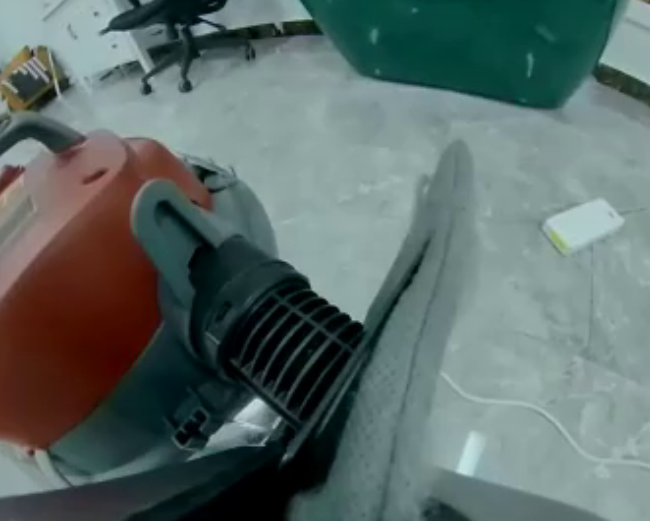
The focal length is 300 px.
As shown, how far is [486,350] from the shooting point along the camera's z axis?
45.9cm

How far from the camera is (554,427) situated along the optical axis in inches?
14.50

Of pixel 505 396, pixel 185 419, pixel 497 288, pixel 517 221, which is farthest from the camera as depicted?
pixel 517 221

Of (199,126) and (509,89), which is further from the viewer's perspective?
(199,126)

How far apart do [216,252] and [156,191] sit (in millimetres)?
38

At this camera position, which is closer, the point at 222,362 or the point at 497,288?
the point at 222,362

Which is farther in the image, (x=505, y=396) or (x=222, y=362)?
(x=505, y=396)

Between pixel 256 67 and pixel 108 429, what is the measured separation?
5.368 feet

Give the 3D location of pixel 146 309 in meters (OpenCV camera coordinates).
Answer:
(-0.081, 0.021, 0.119)

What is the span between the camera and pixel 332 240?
0.634m

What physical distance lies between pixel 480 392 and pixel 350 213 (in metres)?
0.447

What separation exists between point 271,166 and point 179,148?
0.437 meters

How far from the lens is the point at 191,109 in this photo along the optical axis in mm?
1187

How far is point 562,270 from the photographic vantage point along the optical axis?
0.525 meters

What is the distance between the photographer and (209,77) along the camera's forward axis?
139.7 cm

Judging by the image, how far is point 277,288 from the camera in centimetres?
12.1

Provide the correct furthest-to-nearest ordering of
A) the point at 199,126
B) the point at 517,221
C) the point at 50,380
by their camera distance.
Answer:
the point at 199,126 → the point at 517,221 → the point at 50,380

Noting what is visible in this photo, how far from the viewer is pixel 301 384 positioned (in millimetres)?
101

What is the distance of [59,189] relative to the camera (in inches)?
4.27

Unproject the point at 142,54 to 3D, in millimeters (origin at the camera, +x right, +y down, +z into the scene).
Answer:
(-1130, -1369, 1538)

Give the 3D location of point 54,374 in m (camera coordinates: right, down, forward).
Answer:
(-0.114, 0.045, 0.089)

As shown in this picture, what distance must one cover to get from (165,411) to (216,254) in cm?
9.6

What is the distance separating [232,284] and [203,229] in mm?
30
